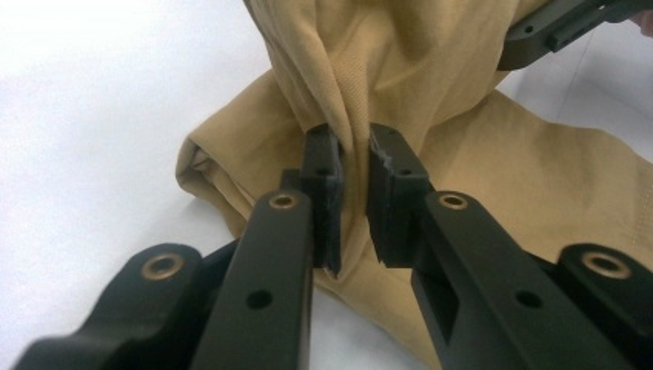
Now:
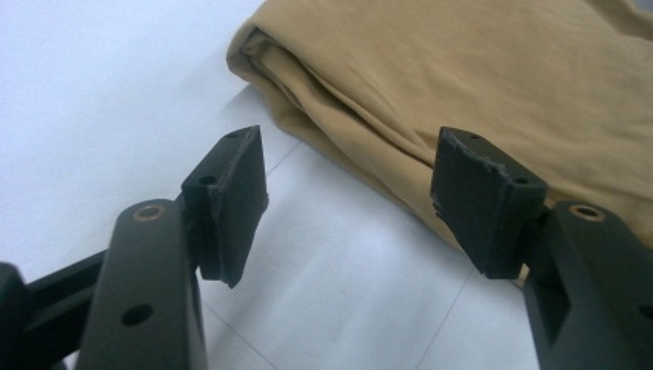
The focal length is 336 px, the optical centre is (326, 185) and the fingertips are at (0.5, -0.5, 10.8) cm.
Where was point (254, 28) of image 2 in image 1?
[195, 145]
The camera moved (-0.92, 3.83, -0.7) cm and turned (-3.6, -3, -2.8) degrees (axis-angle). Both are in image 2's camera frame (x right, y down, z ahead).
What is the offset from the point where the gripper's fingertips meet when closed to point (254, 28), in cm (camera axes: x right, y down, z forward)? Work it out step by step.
In image 1: (195, 145)
Lens distortion: small
Without the rotation = (195, 145) rotated by (3.6, 3, 2.8) degrees = (216, 118)
Disparity in y = 118 - 28 = 90 px
Pixels from centre = 118 - 185 = -67 px
Depth = (focal length × move down - pixels from centre × move ahead) / disparity = (336 × 3.83 - (-67) × (-0.7)) / 90 = (1286.88 - 46.9) / 90 = 1239.98 / 90 = 13.8 cm
Right of the camera = (x - centre x) × depth / focal length = (254 - 326) × 13.8 / 336 = -3.0 cm
Down from the camera = (y - centre y) × depth / focal length = (28 - 185) × 13.8 / 336 = -6.4 cm
From the fingertips = (right, down, depth) - fingertips = (-3.0, -6.4, 13.8) - (0.5, -0.5, 10.8) = (-3.5, -5.9, 3.0) cm
Between the fingers? no
